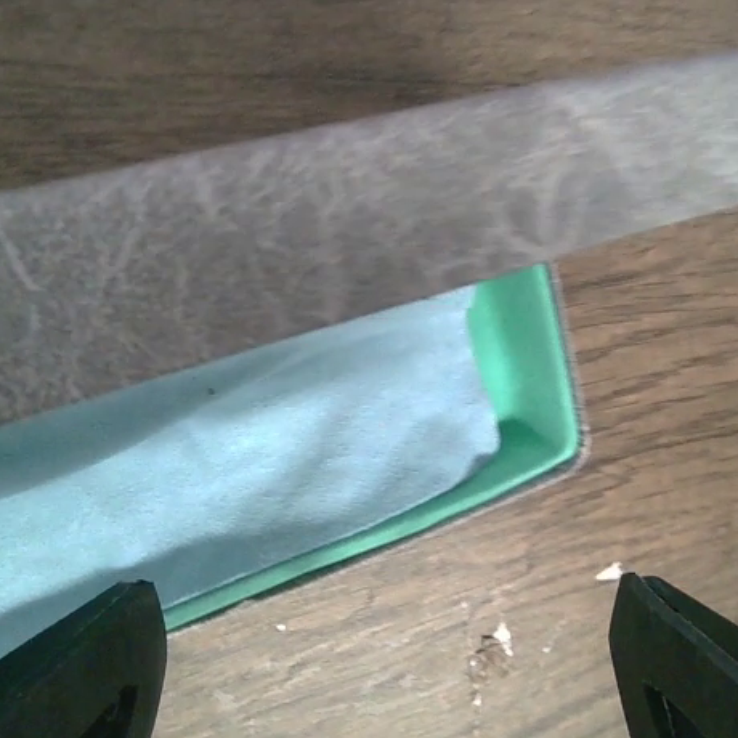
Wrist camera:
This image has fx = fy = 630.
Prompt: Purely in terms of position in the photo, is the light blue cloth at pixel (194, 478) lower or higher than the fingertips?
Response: higher

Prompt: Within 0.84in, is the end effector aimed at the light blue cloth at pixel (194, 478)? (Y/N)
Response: N

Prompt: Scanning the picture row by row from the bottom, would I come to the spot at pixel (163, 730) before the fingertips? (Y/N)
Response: Y

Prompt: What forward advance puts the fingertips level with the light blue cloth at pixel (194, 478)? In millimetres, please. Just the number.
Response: 41

